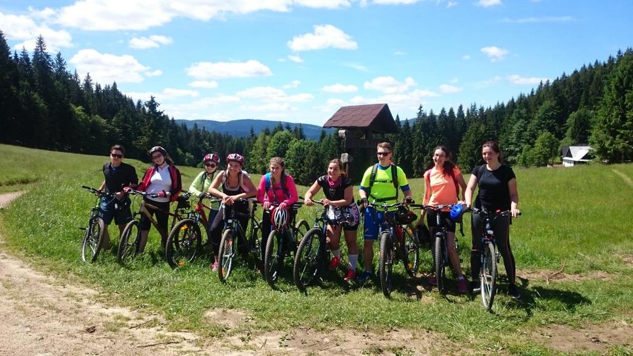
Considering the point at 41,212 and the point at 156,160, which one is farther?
the point at 41,212

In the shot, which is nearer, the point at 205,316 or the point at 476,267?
the point at 205,316

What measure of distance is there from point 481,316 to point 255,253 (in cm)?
379

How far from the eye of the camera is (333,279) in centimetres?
683

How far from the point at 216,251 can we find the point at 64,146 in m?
70.5

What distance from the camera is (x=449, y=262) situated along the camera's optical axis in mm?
6570

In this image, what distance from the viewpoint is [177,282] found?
623 centimetres

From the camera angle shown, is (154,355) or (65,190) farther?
(65,190)

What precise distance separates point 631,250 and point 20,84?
70946 millimetres

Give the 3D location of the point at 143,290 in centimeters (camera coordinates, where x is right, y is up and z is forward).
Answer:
(-256, -166, 587)

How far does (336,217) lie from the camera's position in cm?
660

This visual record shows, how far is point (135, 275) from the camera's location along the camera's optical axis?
651 cm

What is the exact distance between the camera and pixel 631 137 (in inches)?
1686

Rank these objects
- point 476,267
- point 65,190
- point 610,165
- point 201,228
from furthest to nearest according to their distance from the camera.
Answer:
point 610,165 > point 65,190 > point 201,228 > point 476,267

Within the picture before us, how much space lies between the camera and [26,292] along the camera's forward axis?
5734 millimetres

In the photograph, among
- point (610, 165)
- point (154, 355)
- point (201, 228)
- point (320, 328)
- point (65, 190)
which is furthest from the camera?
point (610, 165)

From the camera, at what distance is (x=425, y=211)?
680 cm

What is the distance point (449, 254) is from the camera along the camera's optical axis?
21.3 ft

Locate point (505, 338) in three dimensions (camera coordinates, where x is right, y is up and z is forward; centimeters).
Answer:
(217, -184, 457)

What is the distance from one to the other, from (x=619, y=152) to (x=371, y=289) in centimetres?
5033

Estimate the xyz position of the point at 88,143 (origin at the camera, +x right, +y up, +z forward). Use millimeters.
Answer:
(-39922, 6013, 69812)

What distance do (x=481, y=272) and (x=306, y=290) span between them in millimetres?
2681

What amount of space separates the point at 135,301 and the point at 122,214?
2950mm
